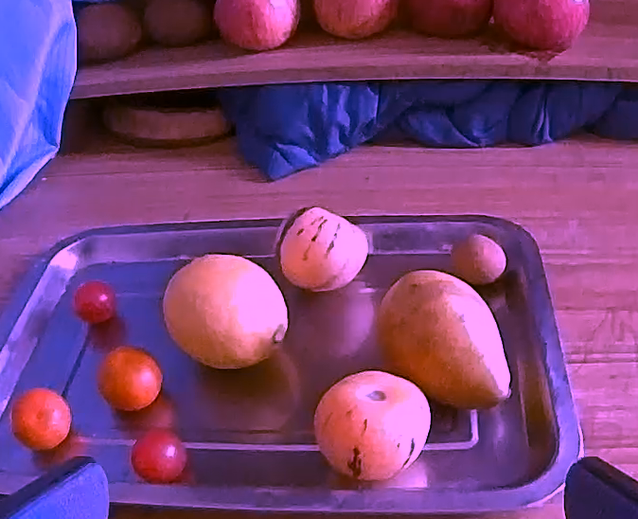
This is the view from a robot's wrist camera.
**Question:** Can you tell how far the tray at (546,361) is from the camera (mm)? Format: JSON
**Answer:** {"answer_mm": 321}

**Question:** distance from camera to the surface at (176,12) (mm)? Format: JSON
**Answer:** {"answer_mm": 541}

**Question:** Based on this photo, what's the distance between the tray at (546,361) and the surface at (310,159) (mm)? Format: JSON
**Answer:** {"answer_mm": 251}

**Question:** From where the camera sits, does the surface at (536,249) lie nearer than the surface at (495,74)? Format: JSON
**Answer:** {"answer": true}

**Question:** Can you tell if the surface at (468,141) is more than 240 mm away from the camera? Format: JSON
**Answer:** {"answer": true}

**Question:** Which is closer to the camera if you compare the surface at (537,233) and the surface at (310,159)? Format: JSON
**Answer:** {"answer": "surface at (537,233)"}

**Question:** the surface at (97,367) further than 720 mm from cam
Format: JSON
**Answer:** {"answer": false}

